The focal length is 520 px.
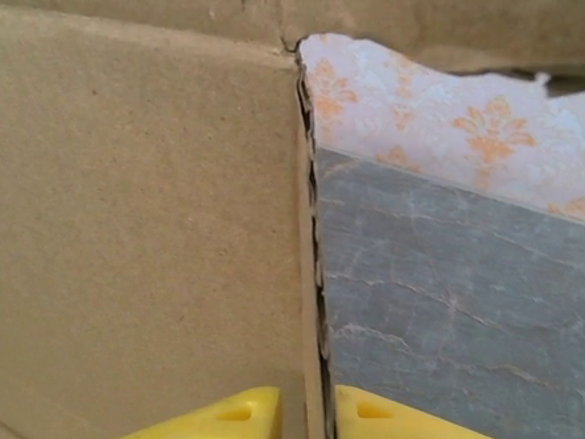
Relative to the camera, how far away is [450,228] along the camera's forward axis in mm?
348

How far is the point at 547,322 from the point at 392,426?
24.7 centimetres

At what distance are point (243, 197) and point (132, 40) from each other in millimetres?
30

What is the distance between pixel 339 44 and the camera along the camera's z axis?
40.0 centimetres

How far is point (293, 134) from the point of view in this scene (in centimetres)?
7.3

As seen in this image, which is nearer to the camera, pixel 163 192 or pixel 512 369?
pixel 163 192

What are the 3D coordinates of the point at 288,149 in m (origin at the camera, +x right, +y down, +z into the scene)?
(-0.001, -0.010, 0.074)

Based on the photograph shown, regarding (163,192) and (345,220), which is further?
(345,220)

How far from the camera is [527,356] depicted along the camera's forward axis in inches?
10.52

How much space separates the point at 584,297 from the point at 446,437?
268mm

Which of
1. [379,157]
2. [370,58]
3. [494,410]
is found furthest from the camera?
[379,157]

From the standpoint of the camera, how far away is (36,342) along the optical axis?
0.558 ft

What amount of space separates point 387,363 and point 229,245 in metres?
0.203

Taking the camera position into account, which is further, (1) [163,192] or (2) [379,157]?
(2) [379,157]

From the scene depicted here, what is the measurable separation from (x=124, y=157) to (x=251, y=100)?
0.033m

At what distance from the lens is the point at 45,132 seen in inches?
4.06

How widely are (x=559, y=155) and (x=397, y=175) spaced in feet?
0.374

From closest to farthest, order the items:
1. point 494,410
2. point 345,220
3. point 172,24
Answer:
point 172,24 → point 494,410 → point 345,220

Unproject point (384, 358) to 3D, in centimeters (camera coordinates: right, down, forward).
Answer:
(4.9, 7.4, 27.5)

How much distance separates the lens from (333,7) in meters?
0.062

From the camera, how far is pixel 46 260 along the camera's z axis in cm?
13.6

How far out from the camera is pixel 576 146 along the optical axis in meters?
0.341

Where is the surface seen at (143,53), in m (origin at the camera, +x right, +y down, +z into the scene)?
(-0.023, -0.025, 0.079)
